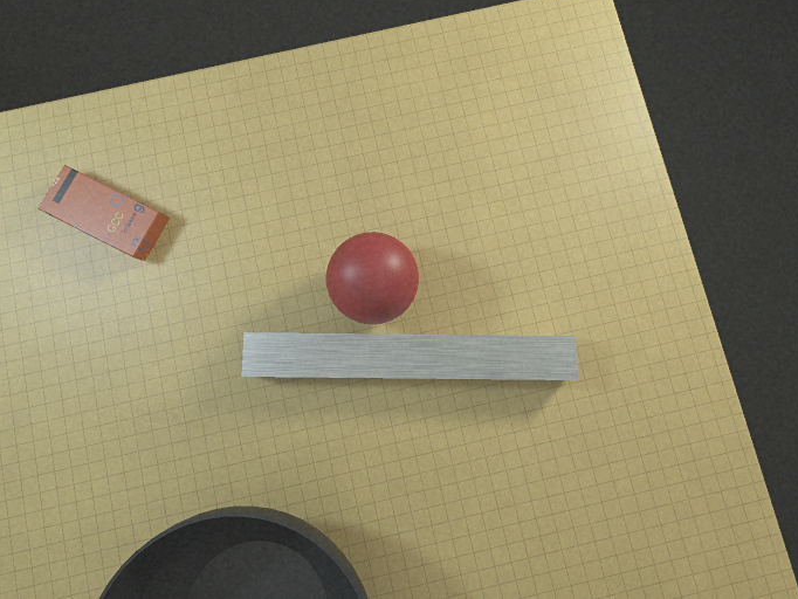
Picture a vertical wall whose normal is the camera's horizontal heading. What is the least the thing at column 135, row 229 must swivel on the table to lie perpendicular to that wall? 60 degrees.
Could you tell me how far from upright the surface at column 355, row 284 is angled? 67 degrees.
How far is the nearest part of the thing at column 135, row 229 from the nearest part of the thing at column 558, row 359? 89 mm.
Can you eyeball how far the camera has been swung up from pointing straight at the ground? 6 degrees.
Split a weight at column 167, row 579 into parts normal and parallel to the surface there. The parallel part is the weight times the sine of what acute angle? 42 degrees.
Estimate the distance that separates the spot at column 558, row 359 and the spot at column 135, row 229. 282 mm.
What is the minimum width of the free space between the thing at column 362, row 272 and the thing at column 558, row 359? 7 mm.
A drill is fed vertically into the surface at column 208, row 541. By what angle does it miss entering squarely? 39 degrees.
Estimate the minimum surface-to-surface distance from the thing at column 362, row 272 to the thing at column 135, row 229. 119 mm.
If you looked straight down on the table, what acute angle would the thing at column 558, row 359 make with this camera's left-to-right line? 1 degree.
